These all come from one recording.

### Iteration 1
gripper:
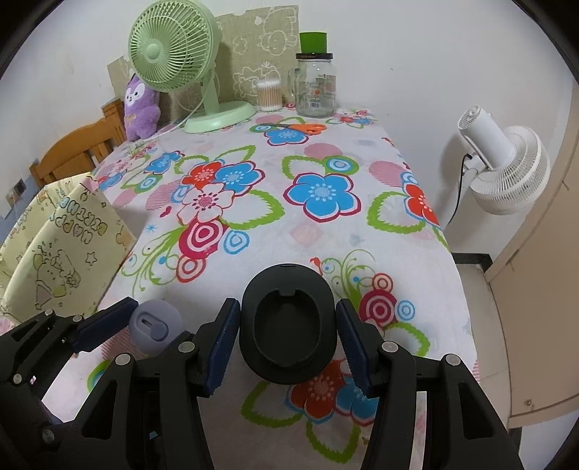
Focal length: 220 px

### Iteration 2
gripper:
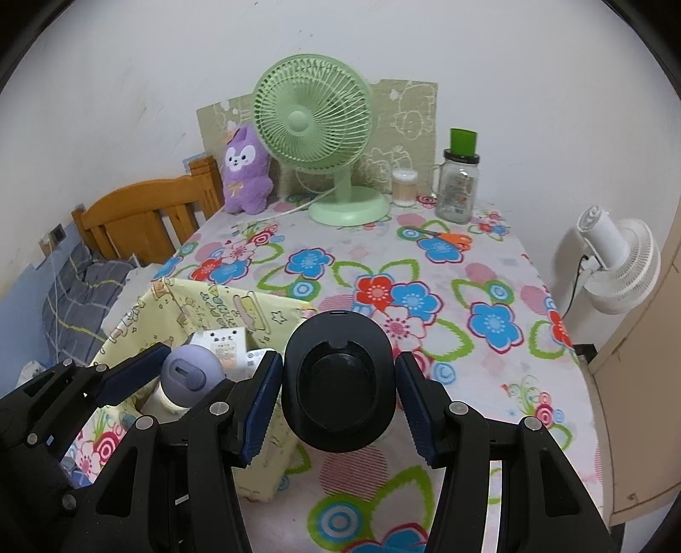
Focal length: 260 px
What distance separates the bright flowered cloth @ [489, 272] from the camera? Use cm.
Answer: 36.8
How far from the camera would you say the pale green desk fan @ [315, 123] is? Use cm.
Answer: 33.5
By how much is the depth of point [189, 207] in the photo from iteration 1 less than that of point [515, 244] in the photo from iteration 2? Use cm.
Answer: 18.4
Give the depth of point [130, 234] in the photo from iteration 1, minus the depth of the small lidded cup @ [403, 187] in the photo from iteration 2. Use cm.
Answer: -32.2
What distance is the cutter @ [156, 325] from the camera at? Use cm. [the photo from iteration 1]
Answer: 11.6
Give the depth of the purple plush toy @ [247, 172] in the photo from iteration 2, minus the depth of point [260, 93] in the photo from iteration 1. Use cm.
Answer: 10.7
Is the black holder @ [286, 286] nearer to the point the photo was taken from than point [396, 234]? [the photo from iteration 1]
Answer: yes
